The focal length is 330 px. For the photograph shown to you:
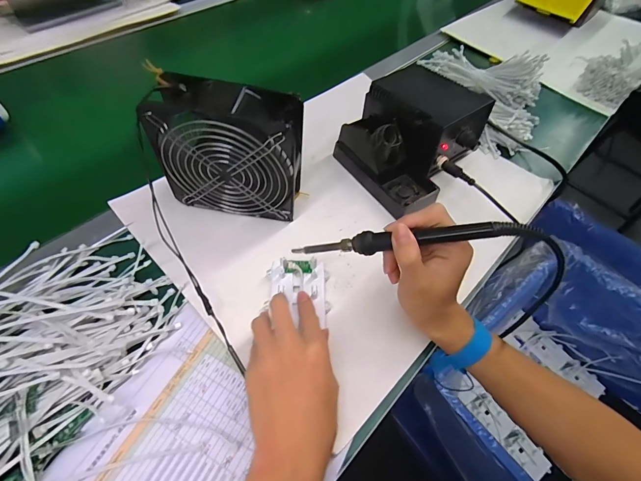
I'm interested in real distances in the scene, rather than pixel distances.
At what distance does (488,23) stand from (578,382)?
2.741ft

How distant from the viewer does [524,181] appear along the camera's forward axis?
1.619 feet

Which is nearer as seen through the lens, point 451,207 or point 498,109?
point 451,207

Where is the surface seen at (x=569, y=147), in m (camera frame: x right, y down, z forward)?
(0.467, -0.175, 0.620)

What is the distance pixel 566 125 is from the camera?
2.026 ft

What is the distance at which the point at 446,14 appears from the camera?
1.67 metres

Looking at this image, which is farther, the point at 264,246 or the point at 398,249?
the point at 264,246

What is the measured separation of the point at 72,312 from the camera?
12.11 inches

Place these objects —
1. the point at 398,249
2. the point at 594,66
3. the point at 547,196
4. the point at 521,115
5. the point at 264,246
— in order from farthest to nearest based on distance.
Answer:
the point at 594,66 > the point at 521,115 > the point at 547,196 > the point at 264,246 > the point at 398,249

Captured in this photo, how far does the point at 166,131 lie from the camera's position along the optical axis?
31.7cm

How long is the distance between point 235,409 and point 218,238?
19.5 centimetres

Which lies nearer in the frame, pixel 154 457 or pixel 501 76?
pixel 154 457

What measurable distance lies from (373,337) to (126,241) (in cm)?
30.7

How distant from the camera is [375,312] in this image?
373 millimetres

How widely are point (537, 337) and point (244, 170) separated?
0.73m

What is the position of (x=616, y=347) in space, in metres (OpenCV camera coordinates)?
(0.547, 0.198, 0.612)

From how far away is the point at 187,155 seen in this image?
34.2cm

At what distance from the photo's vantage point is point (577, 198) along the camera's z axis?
1.03 m

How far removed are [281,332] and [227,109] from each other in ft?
0.67

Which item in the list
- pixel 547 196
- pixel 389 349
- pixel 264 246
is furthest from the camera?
pixel 547 196

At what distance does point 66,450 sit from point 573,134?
845mm

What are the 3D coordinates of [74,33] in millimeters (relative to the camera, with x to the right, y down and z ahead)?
(-470, -396, 631)

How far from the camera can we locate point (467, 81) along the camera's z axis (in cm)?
58.0
